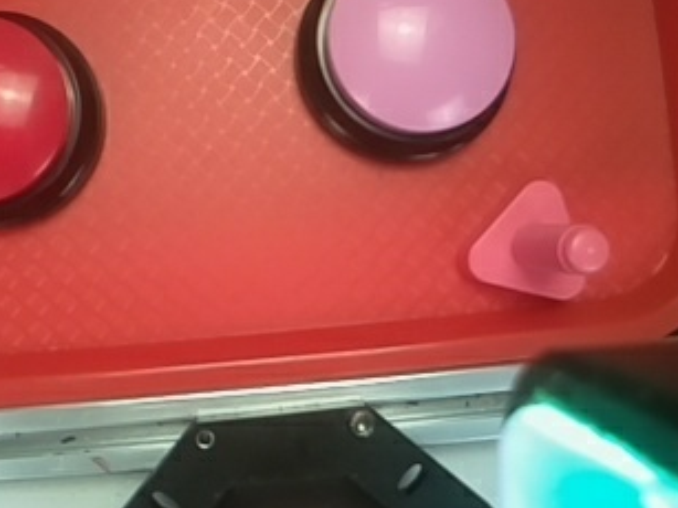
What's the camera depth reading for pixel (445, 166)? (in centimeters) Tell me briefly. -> 30.1 centimeters, roughly.
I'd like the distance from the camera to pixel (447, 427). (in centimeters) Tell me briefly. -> Approximately 29.7 centimeters.
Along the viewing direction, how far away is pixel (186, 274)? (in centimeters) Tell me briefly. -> Looks like 28.5 centimeters.
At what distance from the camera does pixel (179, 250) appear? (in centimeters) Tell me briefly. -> Somewhere near 28.5 centimeters.
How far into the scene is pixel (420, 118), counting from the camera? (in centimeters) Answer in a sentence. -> Its depth is about 27.2 centimeters.
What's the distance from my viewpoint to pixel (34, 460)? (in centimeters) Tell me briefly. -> 28.2 centimeters.
